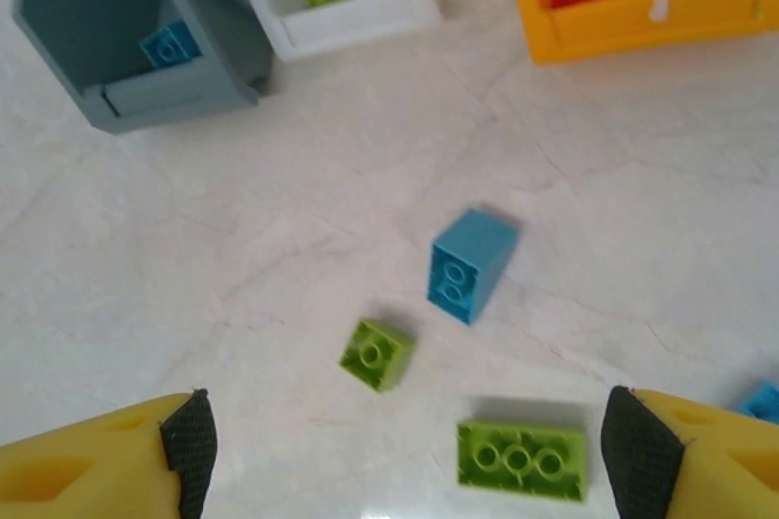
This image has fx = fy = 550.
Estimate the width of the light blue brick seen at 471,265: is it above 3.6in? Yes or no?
No.
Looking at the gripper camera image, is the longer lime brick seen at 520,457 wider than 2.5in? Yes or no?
No.
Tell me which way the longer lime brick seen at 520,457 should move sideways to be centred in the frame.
left
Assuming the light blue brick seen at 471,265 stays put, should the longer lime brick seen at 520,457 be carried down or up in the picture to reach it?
up
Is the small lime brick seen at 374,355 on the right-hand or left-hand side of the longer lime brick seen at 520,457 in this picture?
left
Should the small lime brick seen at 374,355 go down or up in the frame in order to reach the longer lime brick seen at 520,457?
down
